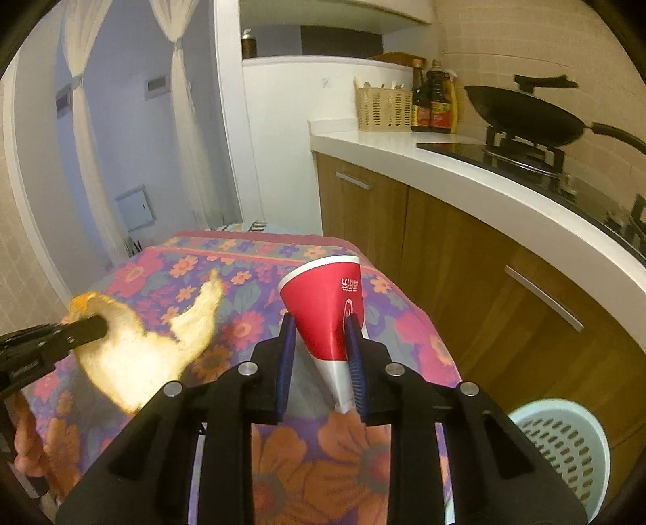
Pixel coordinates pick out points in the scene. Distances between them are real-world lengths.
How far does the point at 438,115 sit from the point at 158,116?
6.475ft

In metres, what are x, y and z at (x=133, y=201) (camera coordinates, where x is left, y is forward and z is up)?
(1.633, 1.650, 0.528)

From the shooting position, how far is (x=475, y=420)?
0.049 metres

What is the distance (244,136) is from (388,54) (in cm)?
65.8

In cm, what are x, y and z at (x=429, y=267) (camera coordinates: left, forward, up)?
(-20.5, 44.5, -0.9)

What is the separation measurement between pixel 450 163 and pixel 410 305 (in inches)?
9.89

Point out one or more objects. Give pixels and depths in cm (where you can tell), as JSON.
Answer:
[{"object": "squashed red paper cup", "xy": [329, 307], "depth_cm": 11.8}, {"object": "wok", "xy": [525, 113]}, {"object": "pale blue perforated waste basket", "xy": [565, 448]}]

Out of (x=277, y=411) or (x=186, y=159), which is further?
(x=186, y=159)

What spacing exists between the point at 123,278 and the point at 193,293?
0.202m

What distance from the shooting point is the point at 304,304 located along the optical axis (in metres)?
0.121

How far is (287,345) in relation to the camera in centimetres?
9.3

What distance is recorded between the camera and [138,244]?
185.1 cm

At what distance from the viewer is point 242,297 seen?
29.2 centimetres

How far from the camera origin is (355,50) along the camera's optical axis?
0.858 metres

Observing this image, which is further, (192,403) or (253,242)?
(253,242)

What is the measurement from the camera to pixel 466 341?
0.396 meters

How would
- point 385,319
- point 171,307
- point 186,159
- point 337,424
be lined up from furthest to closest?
point 186,159 → point 171,307 → point 385,319 → point 337,424

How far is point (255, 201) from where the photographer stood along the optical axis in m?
0.724
